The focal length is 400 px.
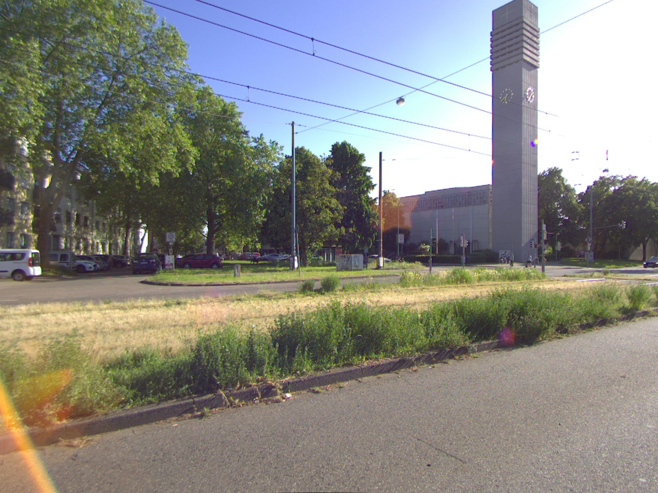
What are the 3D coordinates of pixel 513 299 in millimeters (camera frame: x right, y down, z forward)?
(3262, 902, 7217)

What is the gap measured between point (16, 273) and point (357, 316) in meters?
25.8

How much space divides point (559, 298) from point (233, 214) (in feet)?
142

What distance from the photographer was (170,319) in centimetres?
790

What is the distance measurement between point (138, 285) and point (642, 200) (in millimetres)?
79208

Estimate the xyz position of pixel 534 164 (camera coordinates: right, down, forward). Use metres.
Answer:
(33.25, -12.80, 66.25)

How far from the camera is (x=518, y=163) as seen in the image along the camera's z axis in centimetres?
6338

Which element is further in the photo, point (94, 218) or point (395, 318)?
point (94, 218)

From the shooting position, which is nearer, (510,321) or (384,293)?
(510,321)

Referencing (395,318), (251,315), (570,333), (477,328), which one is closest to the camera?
(395,318)

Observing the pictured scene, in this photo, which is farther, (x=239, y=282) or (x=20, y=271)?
(x=20, y=271)

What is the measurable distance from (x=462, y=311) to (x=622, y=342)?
2500mm

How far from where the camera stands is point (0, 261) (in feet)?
75.8

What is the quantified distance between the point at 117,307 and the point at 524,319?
8937mm

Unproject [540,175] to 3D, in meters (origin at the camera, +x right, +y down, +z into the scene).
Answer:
(40.41, -13.04, 78.28)

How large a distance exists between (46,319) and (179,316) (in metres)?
2.58

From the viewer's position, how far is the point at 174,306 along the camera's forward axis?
967cm

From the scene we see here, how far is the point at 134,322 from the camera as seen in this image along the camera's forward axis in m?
7.56

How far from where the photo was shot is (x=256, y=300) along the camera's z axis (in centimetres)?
1108

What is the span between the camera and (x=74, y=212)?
5342 centimetres

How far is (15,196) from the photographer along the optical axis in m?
36.2

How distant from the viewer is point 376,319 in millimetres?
5563

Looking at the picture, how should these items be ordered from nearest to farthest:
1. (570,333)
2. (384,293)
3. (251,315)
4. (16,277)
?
(570,333) < (251,315) < (384,293) < (16,277)
